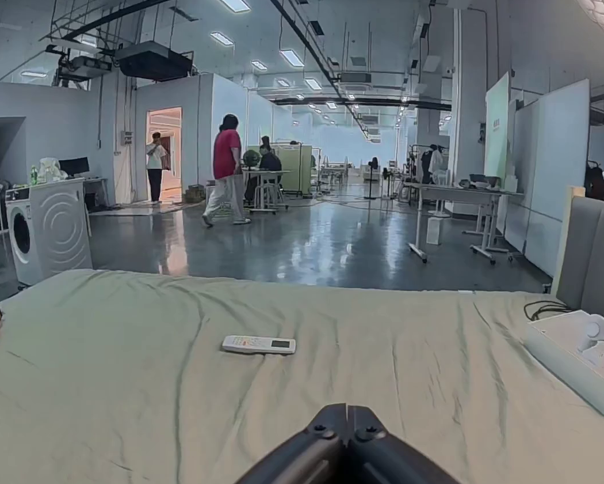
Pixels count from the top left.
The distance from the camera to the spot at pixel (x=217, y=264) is 305 cm.
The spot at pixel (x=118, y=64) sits 604 cm from the camera.
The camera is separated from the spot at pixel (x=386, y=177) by 649 cm.
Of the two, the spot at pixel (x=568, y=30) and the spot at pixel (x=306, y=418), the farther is the spot at pixel (x=568, y=30).
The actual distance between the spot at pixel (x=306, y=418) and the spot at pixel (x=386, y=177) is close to 646 cm.
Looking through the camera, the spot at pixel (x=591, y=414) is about 37 cm away.
